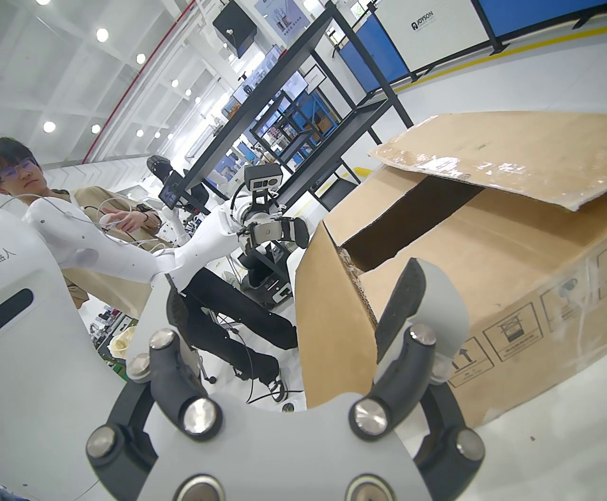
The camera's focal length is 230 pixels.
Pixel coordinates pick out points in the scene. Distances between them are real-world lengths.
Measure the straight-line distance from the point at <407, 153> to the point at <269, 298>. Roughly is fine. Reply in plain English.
Estimated: 156 centimetres.
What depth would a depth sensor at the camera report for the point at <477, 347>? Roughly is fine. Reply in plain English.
The point at <477, 347> sits about 15 centimetres away.
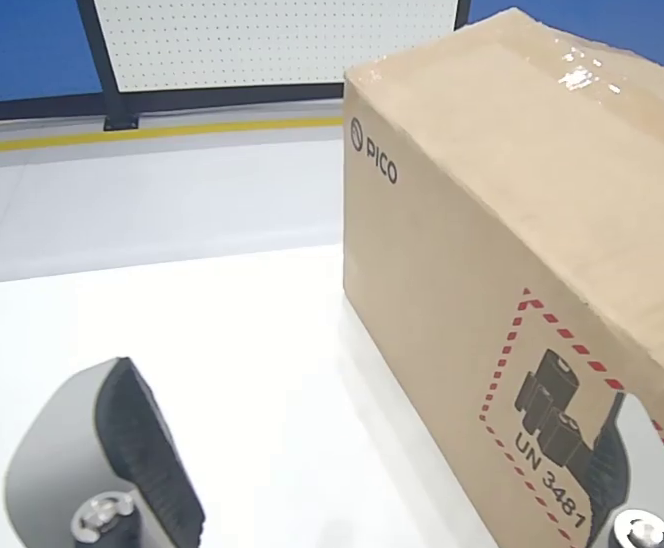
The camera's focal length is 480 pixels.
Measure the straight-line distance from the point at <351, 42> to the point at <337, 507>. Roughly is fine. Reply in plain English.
Estimated: 237 centimetres.
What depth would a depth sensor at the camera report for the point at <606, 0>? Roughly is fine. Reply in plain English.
The point at <606, 0> sits about 241 centimetres away.
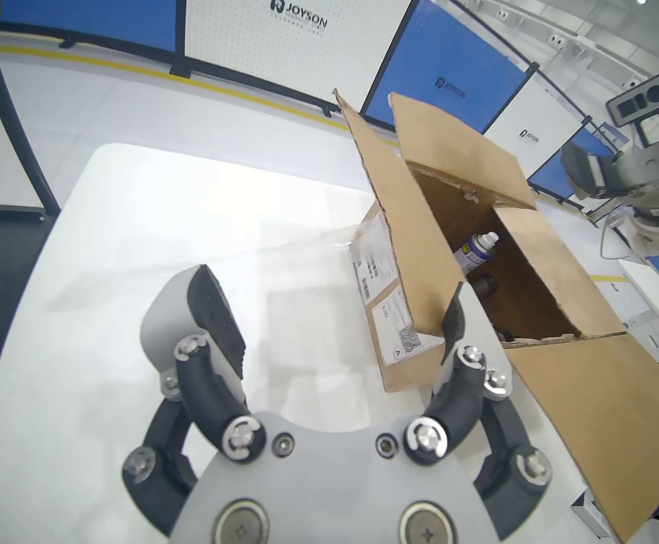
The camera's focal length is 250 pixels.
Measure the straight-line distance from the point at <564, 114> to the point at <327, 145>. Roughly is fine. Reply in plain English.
Estimated: 309 centimetres.
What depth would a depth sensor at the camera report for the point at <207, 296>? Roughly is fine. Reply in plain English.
The point at <207, 296> sits about 10 centimetres away.
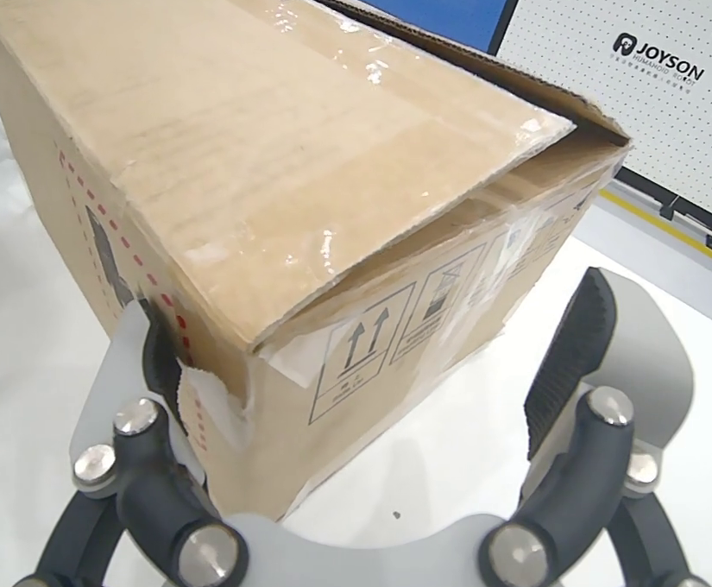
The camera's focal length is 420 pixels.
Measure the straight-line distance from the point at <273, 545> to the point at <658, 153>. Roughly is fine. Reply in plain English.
Estimated: 252 centimetres.
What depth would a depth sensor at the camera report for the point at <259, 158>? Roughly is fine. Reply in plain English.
The point at <259, 158> sits about 11 centimetres away.
